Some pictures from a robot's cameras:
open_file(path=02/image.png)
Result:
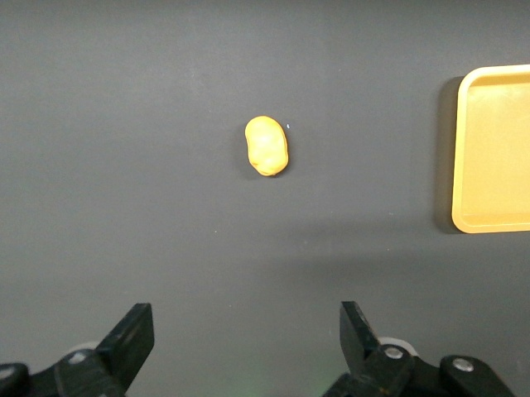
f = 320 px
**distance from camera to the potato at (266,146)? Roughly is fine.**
50 centimetres

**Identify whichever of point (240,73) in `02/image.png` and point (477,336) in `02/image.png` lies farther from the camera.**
Point (477,336) in `02/image.png`

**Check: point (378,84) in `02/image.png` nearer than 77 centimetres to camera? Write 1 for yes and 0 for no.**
1

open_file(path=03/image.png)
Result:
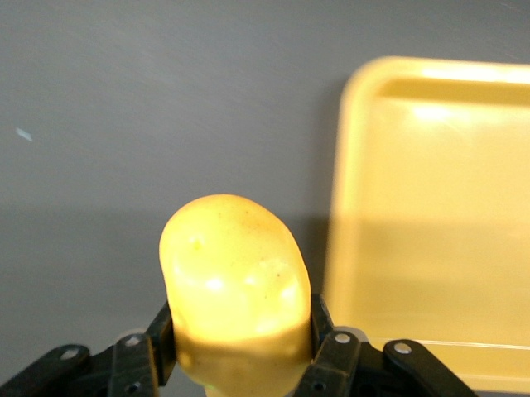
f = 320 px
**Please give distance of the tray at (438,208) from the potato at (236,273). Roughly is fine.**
22 centimetres

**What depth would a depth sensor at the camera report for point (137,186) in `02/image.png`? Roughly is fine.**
55 centimetres

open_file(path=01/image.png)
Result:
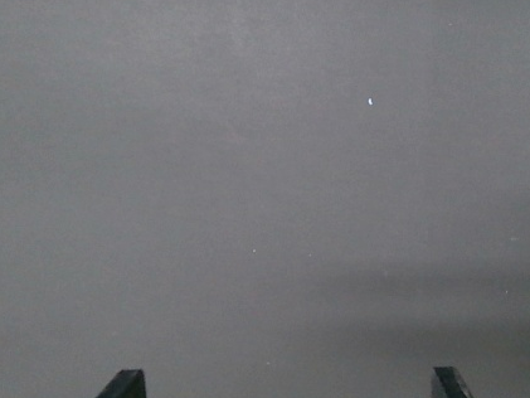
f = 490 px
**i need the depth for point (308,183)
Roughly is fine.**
57 centimetres

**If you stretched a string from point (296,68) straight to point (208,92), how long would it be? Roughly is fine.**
10 centimetres

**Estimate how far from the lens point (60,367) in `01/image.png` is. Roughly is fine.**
64 centimetres

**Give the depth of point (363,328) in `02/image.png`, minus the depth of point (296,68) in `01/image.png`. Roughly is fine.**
-43 centimetres

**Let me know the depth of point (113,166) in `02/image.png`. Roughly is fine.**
55 centimetres

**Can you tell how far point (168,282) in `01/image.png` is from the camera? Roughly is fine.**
61 centimetres

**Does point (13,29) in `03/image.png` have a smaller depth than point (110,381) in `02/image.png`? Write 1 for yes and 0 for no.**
0

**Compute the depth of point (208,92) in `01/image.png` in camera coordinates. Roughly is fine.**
57 centimetres

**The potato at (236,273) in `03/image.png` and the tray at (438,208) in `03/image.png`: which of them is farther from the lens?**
The tray

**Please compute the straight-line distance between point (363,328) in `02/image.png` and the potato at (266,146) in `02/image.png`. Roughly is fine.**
40 centimetres

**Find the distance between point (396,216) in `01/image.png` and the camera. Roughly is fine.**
56 centimetres

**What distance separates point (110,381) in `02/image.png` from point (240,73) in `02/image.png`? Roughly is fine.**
50 centimetres

